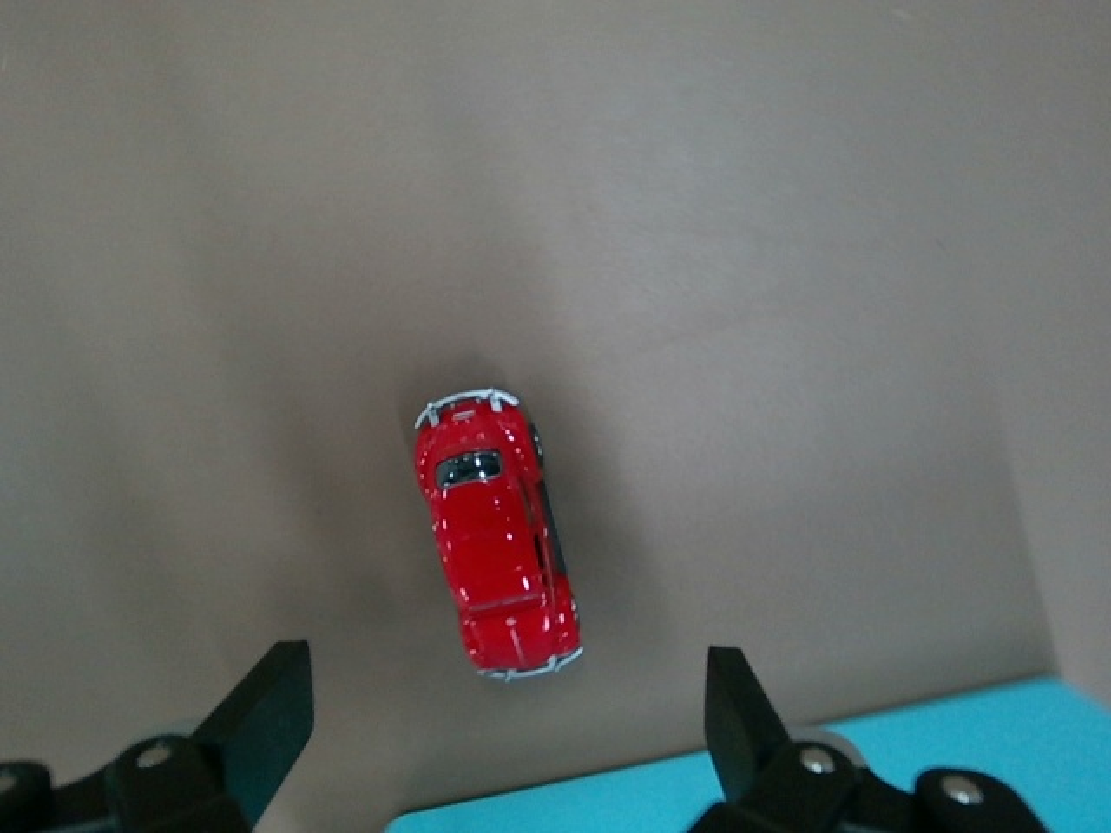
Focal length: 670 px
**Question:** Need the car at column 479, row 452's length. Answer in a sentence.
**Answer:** The length of the car at column 479, row 452 is about 4.4 inches.

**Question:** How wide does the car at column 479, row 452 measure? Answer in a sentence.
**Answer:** The estimated width of the car at column 479, row 452 is 1.7 inches.

